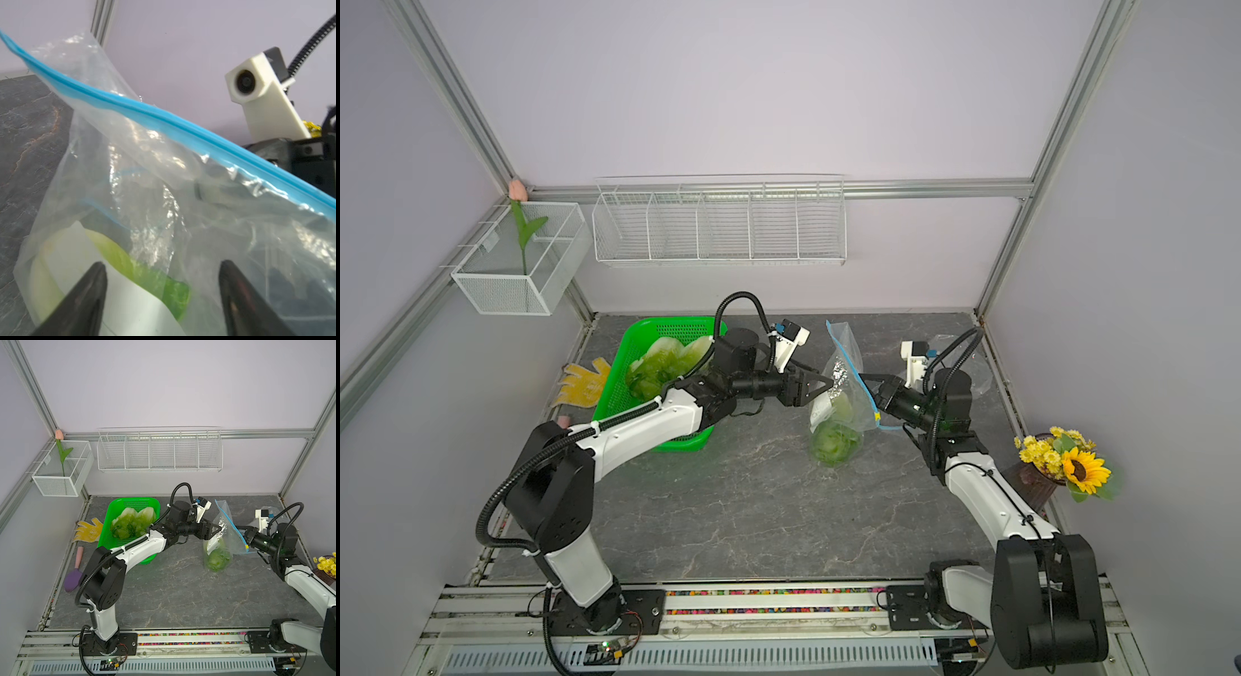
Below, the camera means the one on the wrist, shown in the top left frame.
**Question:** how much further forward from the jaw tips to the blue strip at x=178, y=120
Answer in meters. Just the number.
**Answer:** 0.031

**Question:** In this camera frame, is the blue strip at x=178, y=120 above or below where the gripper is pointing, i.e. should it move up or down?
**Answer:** up

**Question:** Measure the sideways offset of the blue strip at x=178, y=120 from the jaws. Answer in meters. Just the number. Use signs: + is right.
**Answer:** +0.009

